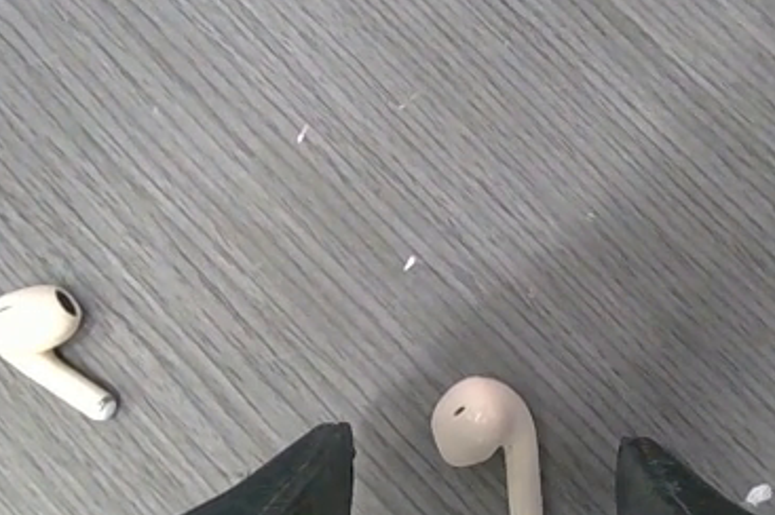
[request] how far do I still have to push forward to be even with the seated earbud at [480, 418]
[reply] 0.7 centimetres.
